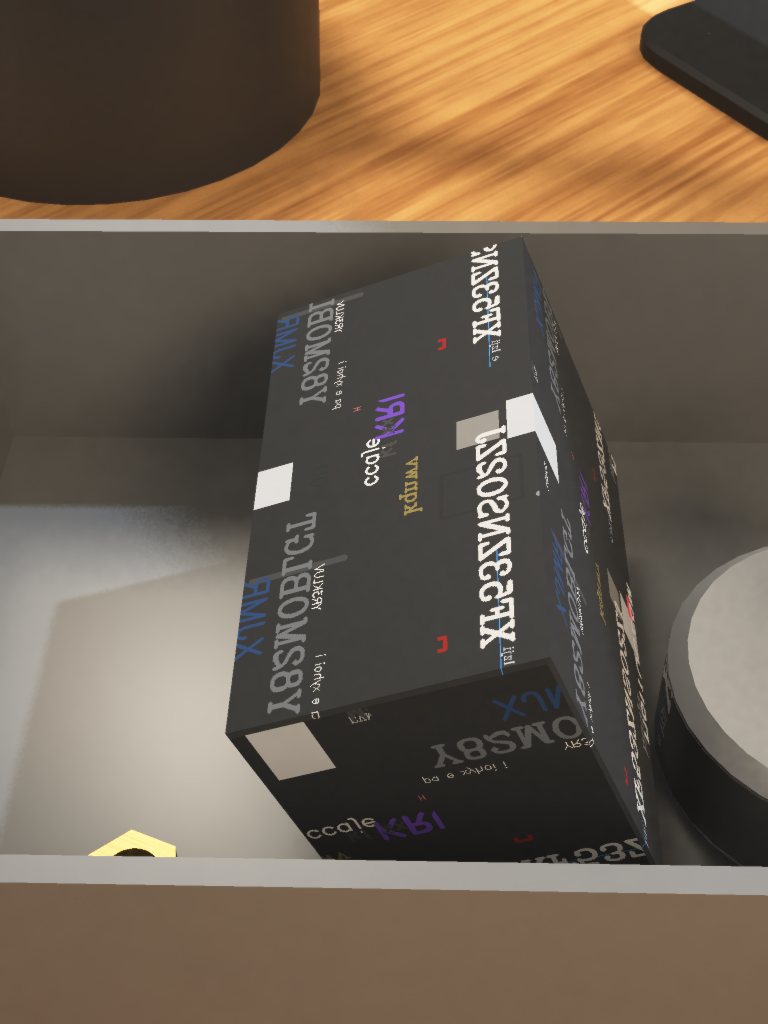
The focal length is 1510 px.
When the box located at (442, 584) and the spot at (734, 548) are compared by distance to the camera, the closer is the box located at (442, 584).
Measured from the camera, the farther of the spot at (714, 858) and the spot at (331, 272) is the spot at (331, 272).
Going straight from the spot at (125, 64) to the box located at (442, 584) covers 29.1cm.
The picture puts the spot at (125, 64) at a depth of 50.3cm.
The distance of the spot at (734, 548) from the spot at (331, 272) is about 13.2cm.
